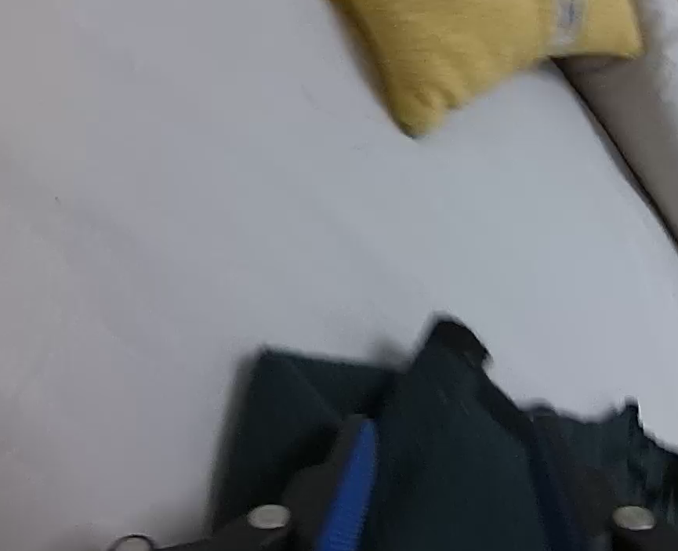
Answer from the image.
[request] Which one is more distant from the lens: the spot at pixel (393, 265) or the spot at pixel (502, 110)?
[reply] The spot at pixel (502, 110) sits farther back.
[request] Tell me whether the spot at pixel (224, 255) is closer to the camera than the spot at pixel (223, 550).
[reply] nope
[request] Report the depth value at the spot at pixel (555, 407).
[reply] The spot at pixel (555, 407) sits about 0.225 meters away.
[request] Compute the depth of the spot at pixel (540, 120) in camera coordinates.
[reply] Looks like 0.370 meters.
[request] Tell me the distance from the viewpoint to the spot at pixel (398, 169).
[reply] 0.223 meters.
